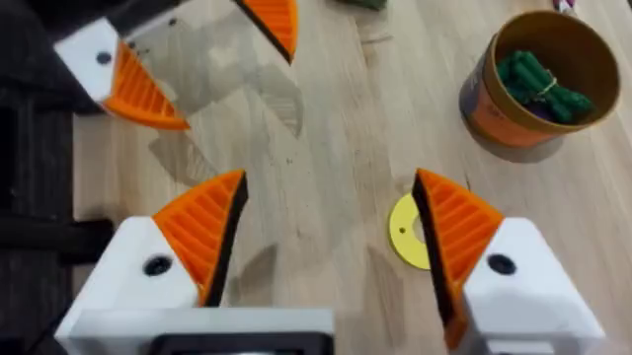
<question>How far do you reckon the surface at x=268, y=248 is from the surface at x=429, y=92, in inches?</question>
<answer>11.1 in</answer>
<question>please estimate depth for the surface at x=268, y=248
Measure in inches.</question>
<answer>15.5 in</answer>
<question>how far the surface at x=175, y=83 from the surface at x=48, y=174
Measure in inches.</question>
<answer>41.5 in</answer>
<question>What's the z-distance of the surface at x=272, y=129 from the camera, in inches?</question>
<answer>17.1 in</answer>
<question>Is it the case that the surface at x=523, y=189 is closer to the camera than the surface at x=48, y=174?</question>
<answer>yes</answer>
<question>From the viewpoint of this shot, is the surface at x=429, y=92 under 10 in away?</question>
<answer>no</answer>
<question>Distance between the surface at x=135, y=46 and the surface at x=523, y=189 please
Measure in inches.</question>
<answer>20.1 in</answer>
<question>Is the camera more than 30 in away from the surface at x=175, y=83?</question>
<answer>no</answer>
